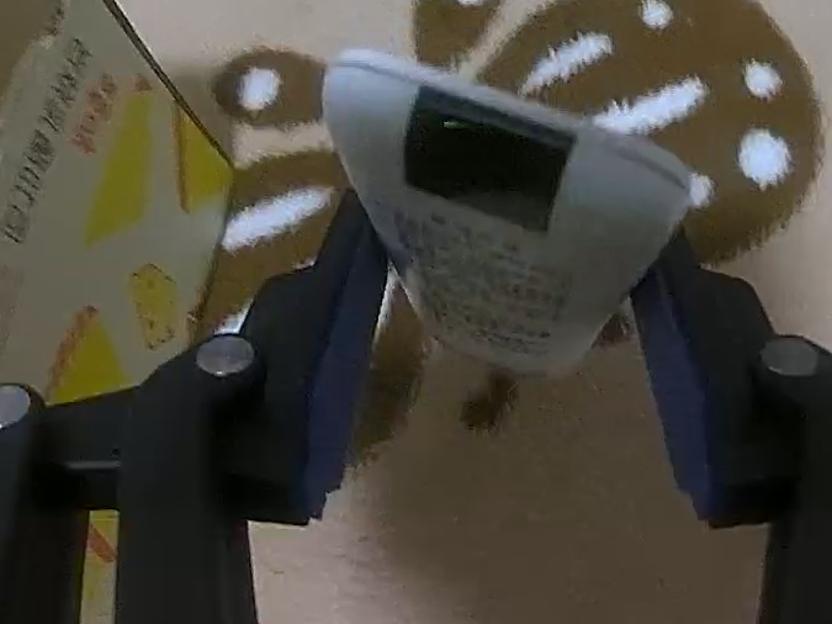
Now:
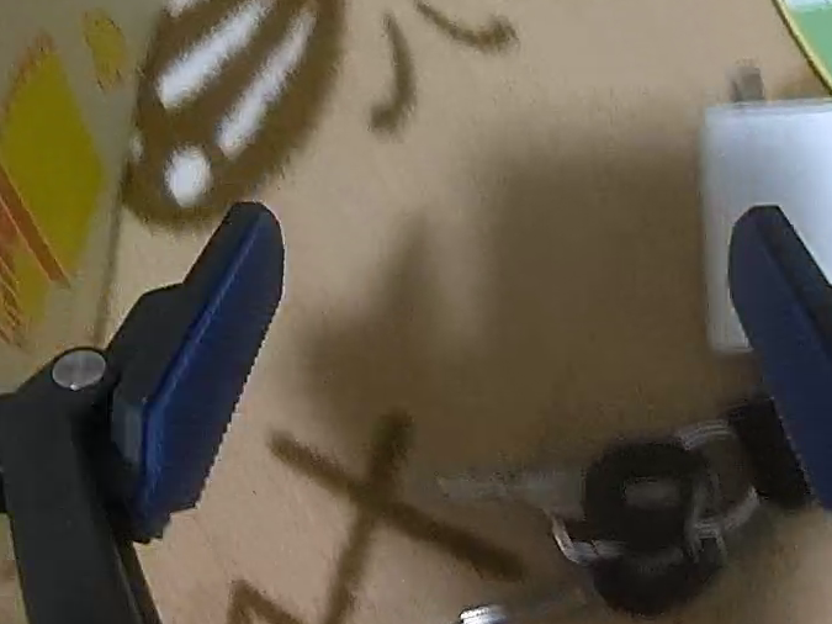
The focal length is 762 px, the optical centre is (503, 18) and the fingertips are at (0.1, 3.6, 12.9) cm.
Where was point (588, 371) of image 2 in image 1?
out of view
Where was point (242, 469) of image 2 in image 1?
out of view
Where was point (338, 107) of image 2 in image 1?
[426, 396]
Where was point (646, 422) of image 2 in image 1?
out of view
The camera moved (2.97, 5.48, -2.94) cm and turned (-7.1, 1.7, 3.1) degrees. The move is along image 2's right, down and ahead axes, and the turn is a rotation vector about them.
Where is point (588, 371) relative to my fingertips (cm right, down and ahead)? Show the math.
In image 1: out of view, so can't triangulate
Estimated depth ≈ 18.3 cm
Right of the camera ≈ 2.2 cm
Down from the camera ≈ 9.2 cm
Offset = (right, down, depth) - fingertips = (2.2, 9.2, 18.3) - (0.1, 3.6, 12.9) = (2.1, 5.6, 5.4) cm
Would closing now pinch that exact spot? no
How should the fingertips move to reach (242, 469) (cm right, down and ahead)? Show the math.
In image 1: out of view, so can't triangulate
Estimated depth ≈ 18.0 cm
Right of the camera ≈ -7.5 cm
Down from the camera ≈ 12.8 cm
Offset = (right, down, depth) - fingertips = (-7.5, 12.8, 18.0) - (0.1, 3.6, 12.9) = (-7.6, 9.2, 5.1) cm
Would closing now pinch that exact spot? no
